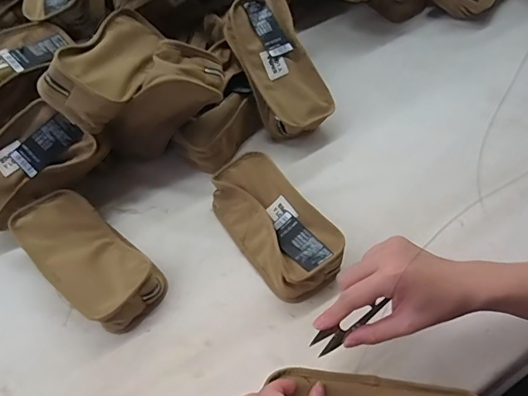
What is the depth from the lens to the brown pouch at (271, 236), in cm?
51.7
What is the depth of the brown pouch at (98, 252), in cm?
50.5
